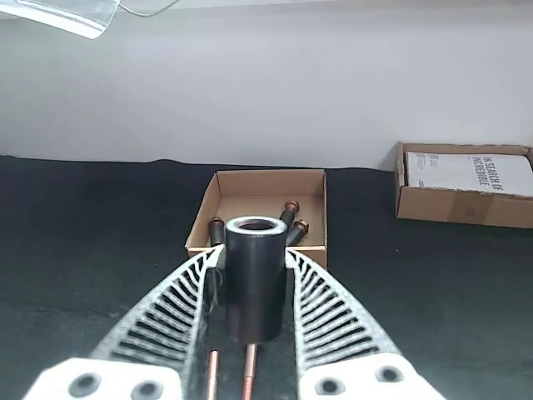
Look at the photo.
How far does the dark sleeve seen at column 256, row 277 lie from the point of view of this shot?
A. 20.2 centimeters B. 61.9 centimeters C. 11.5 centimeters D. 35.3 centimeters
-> C
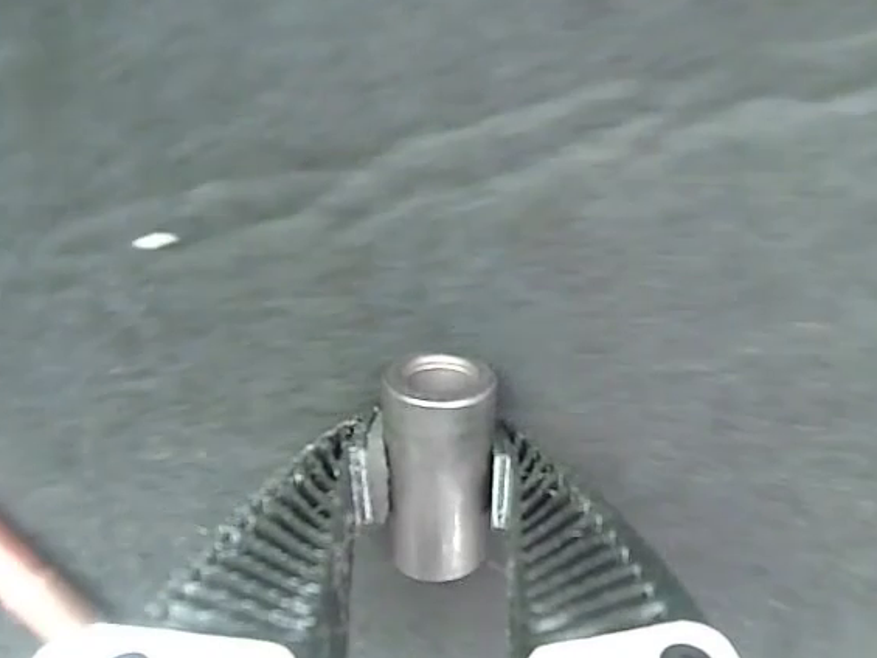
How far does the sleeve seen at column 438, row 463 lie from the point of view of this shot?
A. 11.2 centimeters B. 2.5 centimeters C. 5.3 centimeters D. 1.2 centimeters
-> A
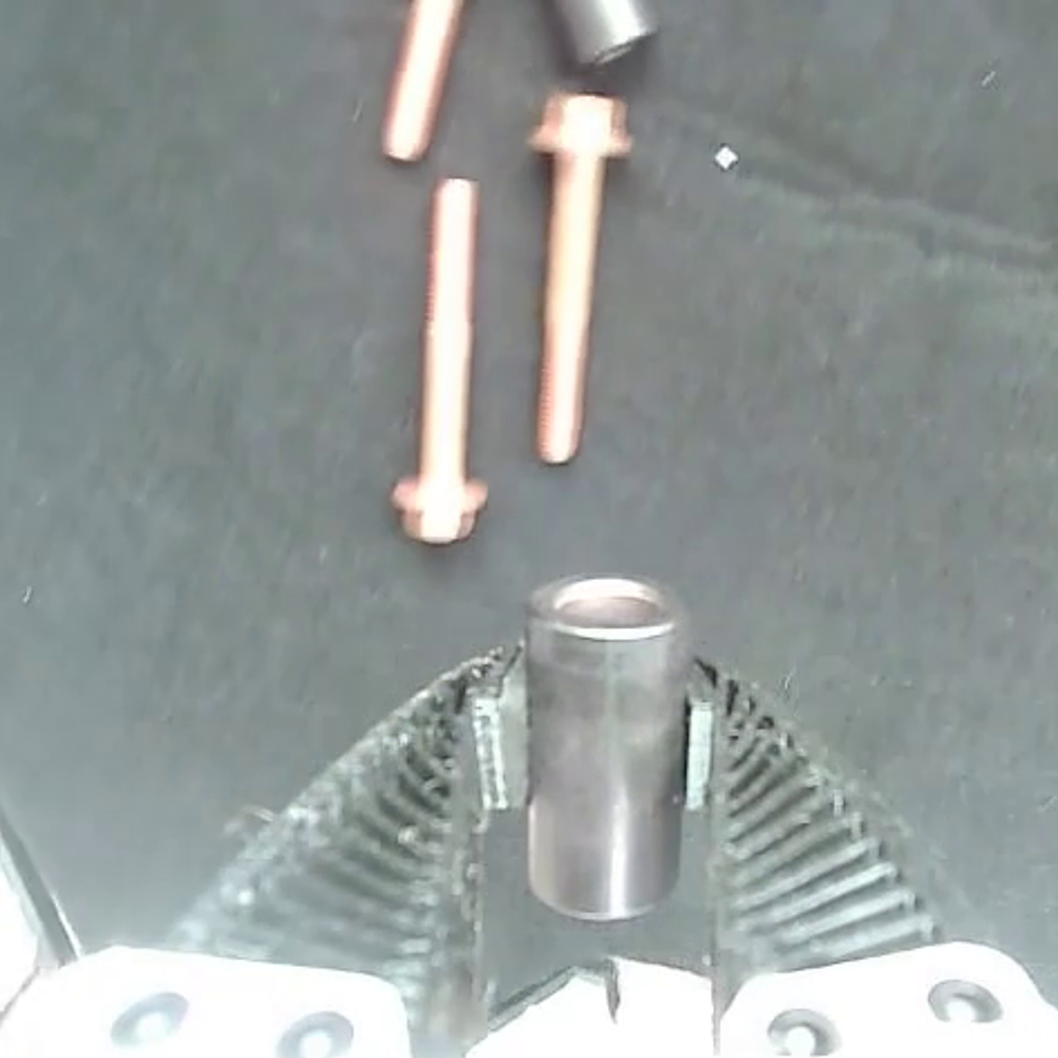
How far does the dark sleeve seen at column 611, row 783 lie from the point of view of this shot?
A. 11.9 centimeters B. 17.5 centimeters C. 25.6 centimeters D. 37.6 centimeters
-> A
